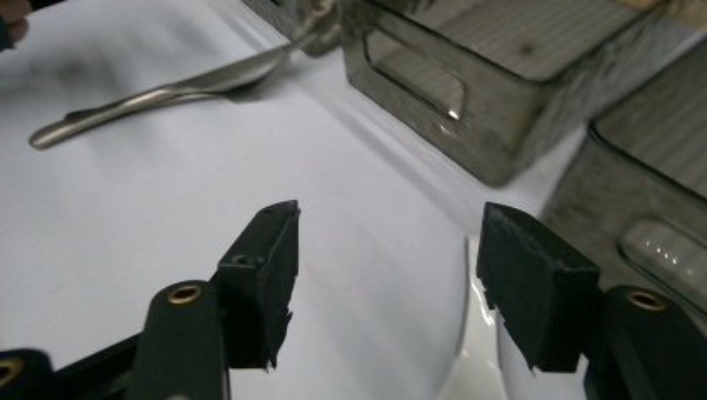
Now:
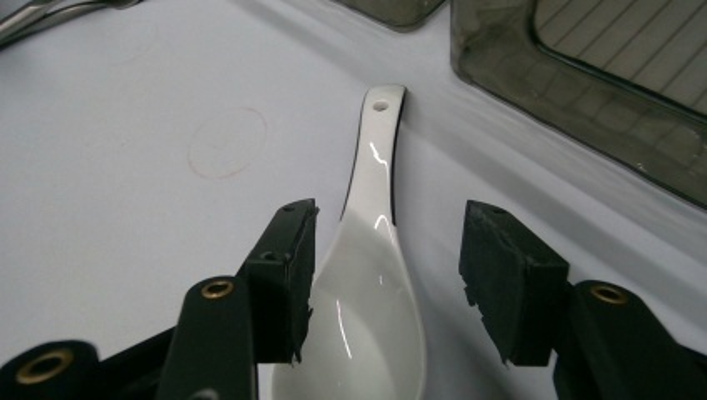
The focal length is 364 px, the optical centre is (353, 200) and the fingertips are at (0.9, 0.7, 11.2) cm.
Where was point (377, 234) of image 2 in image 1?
[488, 380]
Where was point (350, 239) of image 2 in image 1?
[464, 383]
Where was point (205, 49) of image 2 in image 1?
[317, 161]
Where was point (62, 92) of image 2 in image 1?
[185, 170]
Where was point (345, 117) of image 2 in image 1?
[446, 254]
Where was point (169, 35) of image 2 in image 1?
[283, 140]
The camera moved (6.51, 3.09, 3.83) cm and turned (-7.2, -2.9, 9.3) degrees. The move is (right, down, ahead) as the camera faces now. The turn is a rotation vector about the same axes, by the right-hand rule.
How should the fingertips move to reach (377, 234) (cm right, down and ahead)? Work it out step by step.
Match in image 1: (488, 380)
Lens distortion: small
Without the rotation = (488, 380) rotated by (7.2, 2.9, -9.3) degrees = (525, 305)
Parallax in x = 525 - 377 = 148 px
Pixels from centre = 525 - 353 = 172 px
Depth = (focal length × move right - pixels from centre × move ahead) / parallax = (364 × 6.51 - 172 × 3.83) / 148 = (2369.64 - 658.76) / 148 = 1710.88 / 148 = 11.6 cm
Right of the camera = (x - centre x) × depth / focal length = (377 - 353) × 11.6 / 364 = 0.8 cm
Down from the camera = (y - centre y) × depth / focal length = (234 - 200) × 11.6 / 364 = 1.1 cm
Offset = (right, down, depth) - fingertips = (0.8, 1.1, 11.6) - (0.9, 0.7, 11.2) = (-0.1, 0.4, 0.4) cm
If I closed now, would that point be between the fingertips? yes
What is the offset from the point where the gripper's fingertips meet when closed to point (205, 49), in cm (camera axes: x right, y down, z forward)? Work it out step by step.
Match in image 1: (317, 161)
Lens distortion: small
Without the rotation = (317, 161) rotated by (7.2, 2.9, -9.3) degrees = (325, 119)
Parallax in x = 325 - 205 = 120 px
Pixels from centre = 325 - 353 = -28 px
Depth = (focal length × move right - pixels from centre × move ahead) / parallax = (364 × 6.51 - (-28) × 3.83) / 120 = (2369.64 - (-107.24)) / 120 = 2476.88 / 120 = 20.6 cm
Right of the camera = (x - centre x) × depth / focal length = (205 - 353) × 20.6 / 364 = -8.4 cm
Down from the camera = (y - centre y) × depth / focal length = (49 - 200) × 20.6 / 364 = -8.5 cm
Offset = (right, down, depth) - fingertips = (-8.4, -8.5, 20.6) - (0.9, 0.7, 11.2) = (-9.3, -9.2, 9.4) cm
If I closed now, would that point be between the fingertips? no
